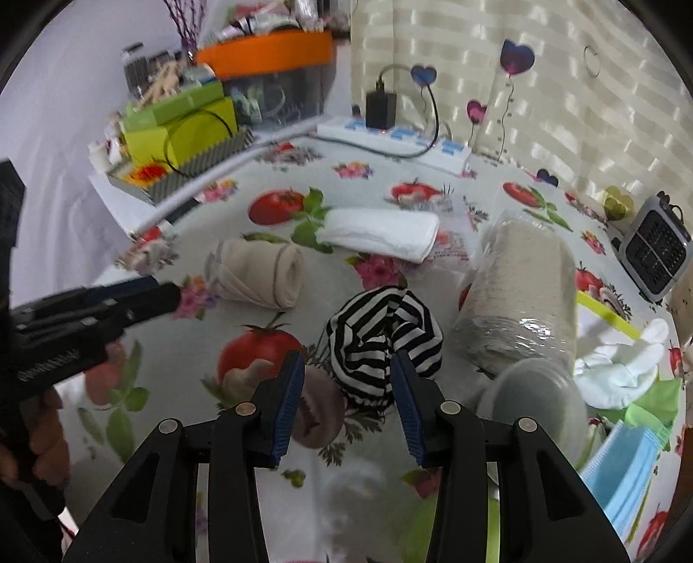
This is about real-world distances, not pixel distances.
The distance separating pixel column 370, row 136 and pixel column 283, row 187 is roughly 175 millimetres.
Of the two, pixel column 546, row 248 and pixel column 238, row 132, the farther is pixel column 238, row 132.
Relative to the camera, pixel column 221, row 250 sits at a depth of 180 millimetres.
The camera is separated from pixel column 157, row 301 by 123 millimetres.
